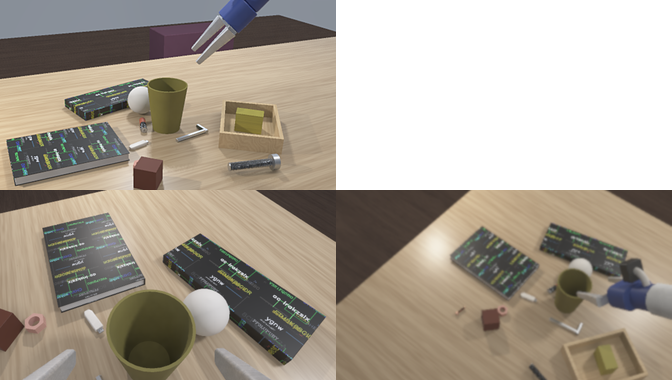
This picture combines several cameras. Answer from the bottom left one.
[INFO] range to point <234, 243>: 475 millimeters
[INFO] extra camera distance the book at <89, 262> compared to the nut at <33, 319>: 67 millimeters
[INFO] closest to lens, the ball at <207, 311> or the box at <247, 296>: the ball
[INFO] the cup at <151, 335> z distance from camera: 311 millimeters
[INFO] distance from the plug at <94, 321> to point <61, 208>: 339 millimeters
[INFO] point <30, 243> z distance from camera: 427 millimeters
